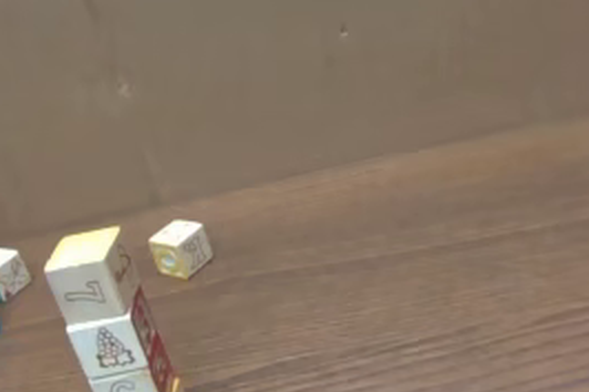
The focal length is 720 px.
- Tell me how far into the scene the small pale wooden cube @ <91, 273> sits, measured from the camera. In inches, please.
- 12.3 inches.
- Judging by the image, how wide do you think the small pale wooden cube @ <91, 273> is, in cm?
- 3.9 centimeters.
